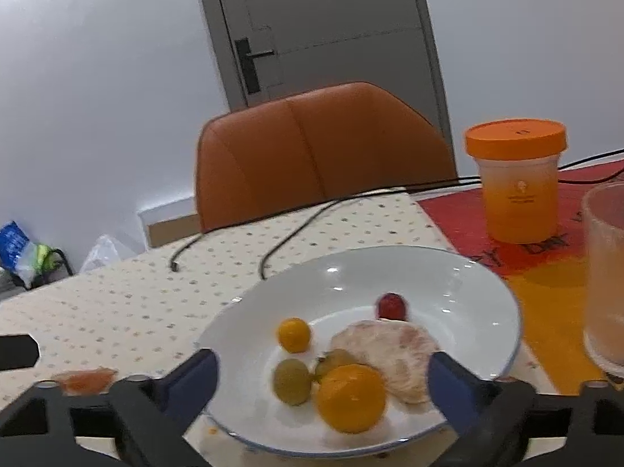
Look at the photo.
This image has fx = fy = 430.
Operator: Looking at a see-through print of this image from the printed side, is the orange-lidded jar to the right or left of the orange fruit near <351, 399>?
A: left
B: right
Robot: B
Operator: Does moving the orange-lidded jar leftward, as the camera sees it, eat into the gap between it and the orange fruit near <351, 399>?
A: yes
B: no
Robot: A
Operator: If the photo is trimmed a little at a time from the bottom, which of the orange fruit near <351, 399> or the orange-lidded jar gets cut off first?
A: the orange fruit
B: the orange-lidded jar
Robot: A
